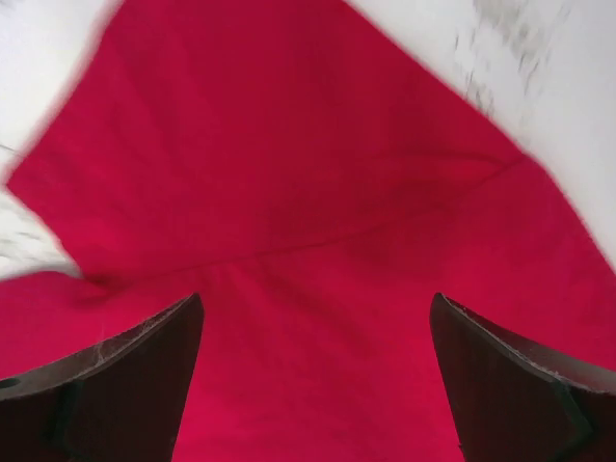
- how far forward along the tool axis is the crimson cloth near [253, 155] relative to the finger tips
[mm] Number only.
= 73
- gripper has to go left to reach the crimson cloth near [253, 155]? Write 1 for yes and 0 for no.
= 1
